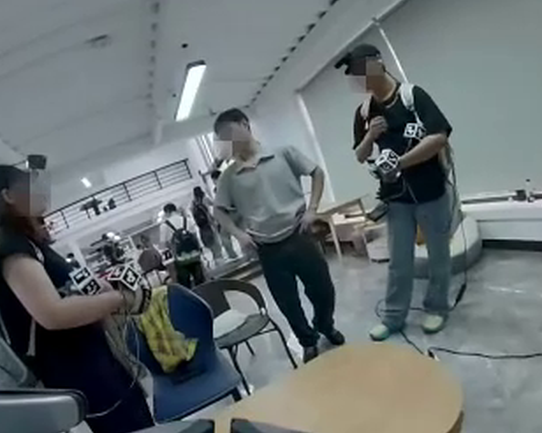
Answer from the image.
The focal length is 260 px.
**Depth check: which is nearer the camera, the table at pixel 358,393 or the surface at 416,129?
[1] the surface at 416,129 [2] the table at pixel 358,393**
2

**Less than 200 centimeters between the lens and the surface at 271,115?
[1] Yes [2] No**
2

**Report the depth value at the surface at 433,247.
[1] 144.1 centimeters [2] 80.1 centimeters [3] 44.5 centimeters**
1

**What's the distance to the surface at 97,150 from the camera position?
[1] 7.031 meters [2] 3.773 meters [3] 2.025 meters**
2

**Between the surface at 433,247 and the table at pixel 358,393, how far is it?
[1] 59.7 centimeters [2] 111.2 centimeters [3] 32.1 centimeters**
2

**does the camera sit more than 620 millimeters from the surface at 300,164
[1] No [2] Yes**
2

